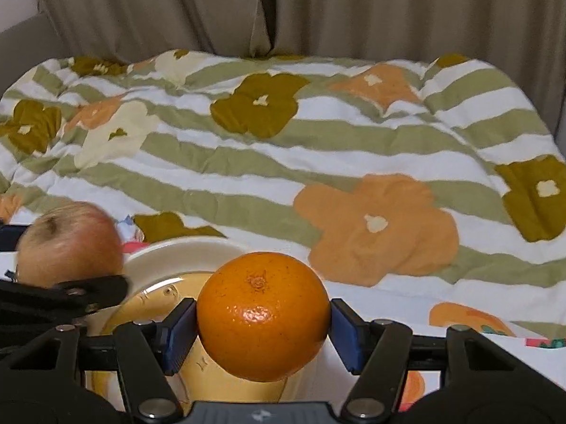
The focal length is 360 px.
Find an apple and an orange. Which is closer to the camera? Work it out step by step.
Apple: pixel (73, 243), depth ~ 17.2 cm
Orange: pixel (263, 311), depth ~ 11.9 cm
Comparison: 11.9 < 17.2
Closer: orange
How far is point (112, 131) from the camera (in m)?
0.920
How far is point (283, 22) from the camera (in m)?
1.021
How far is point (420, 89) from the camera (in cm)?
88.3
